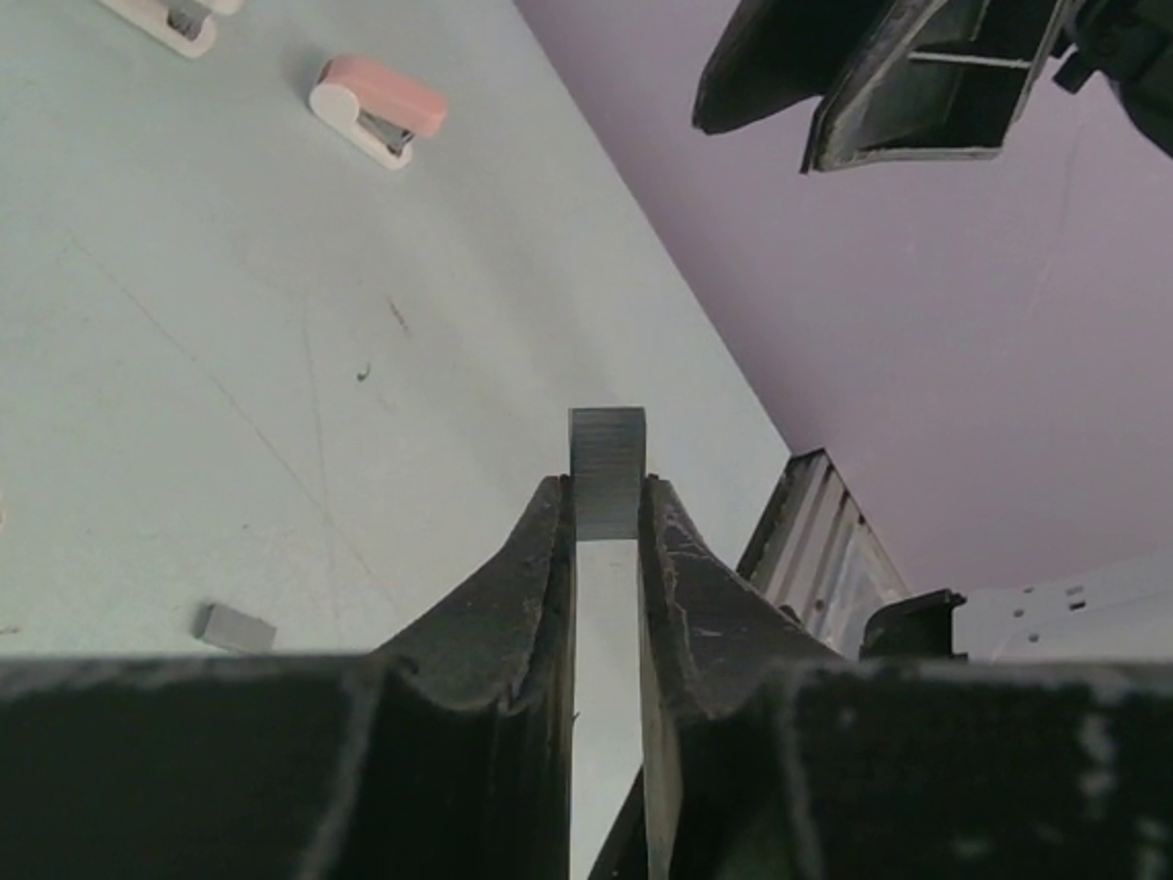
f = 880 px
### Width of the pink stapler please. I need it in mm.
61 mm.

